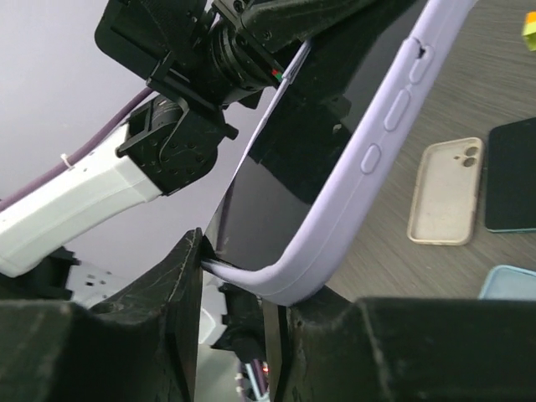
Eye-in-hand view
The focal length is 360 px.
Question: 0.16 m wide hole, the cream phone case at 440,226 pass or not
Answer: Yes.

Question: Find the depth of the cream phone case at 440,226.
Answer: 46.2 cm, roughly.

